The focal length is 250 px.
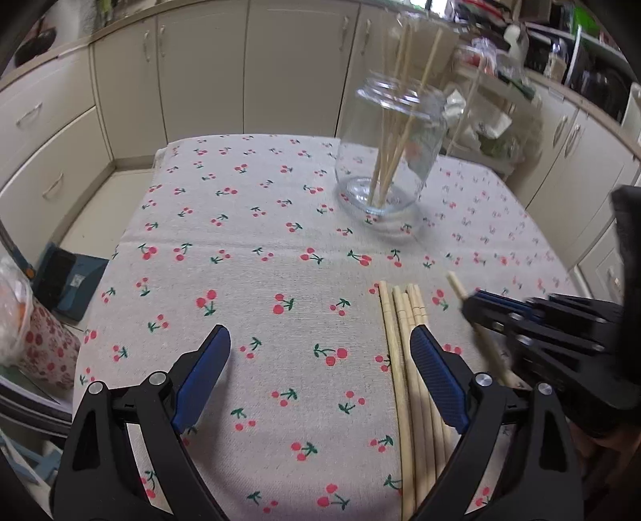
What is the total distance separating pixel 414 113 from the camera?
5.63 inches

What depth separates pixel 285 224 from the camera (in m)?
0.19

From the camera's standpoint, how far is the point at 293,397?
0.367 feet

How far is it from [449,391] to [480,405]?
0.053 ft

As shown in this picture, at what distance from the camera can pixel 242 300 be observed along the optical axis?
14.4cm

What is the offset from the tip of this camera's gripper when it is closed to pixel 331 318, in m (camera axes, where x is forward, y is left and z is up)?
(0.015, -0.008, 0.000)

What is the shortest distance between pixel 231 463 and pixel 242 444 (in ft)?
0.04

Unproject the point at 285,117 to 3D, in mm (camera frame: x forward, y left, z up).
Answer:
(837, 131, 556)

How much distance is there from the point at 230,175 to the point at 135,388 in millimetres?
210

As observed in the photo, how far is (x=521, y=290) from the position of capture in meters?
0.18

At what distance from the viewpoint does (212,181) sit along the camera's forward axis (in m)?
0.21

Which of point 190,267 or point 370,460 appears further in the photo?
point 190,267

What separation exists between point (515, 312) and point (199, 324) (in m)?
0.19

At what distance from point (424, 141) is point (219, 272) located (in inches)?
6.89

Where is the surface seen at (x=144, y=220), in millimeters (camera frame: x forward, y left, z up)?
(169, 147, 34)

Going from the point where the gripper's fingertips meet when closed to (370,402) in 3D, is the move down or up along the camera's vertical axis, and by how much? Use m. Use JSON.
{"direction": "down", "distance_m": 0.041}

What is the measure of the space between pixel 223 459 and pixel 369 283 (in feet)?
0.46

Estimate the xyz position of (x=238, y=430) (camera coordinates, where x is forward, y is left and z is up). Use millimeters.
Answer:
(95, 39, -83)

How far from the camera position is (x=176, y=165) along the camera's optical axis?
0.22 m

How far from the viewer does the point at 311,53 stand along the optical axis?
0.63 meters

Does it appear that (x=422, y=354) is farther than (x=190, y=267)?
No

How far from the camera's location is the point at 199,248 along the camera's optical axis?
0.532 feet

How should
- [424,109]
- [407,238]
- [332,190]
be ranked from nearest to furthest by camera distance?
1. [424,109]
2. [407,238]
3. [332,190]

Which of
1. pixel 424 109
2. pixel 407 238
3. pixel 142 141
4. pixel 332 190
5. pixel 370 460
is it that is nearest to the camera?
pixel 370 460

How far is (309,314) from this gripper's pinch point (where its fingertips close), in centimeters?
1.6

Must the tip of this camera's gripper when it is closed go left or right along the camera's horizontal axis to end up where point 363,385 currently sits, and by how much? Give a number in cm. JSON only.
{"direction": "right", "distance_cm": 2.5}

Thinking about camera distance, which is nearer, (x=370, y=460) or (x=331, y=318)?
(x=370, y=460)
